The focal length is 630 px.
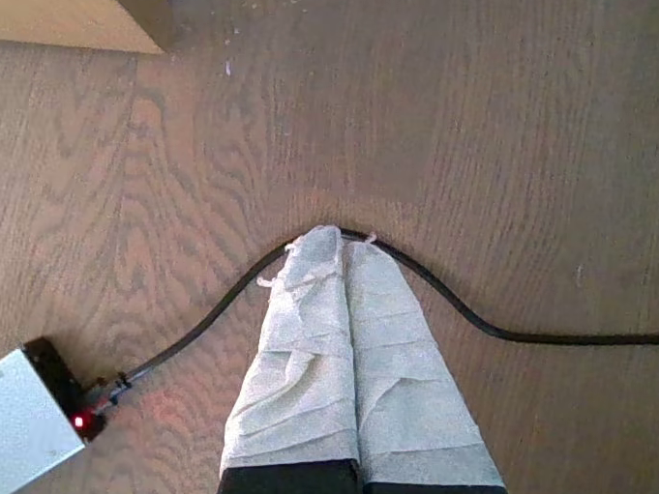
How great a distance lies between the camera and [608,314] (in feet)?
1.877

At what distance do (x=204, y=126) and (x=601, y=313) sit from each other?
38.8 cm

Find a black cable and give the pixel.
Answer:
[624,336]

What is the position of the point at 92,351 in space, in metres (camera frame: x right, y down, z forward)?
(-0.220, 0.097, 0.561)

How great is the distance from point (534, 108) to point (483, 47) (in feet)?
0.226

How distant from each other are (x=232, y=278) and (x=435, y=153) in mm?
211

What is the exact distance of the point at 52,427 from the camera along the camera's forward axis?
0.509 m

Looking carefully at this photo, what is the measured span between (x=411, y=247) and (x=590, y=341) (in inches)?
7.04

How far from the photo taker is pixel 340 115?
56.0 cm

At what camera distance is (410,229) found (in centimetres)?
56.5

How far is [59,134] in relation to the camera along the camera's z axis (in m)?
0.553

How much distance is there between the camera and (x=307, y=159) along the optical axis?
1.838ft

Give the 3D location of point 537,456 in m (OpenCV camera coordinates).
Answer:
(0.187, 0.190, 0.574)

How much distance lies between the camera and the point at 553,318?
0.571 m

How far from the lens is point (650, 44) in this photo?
0.566m
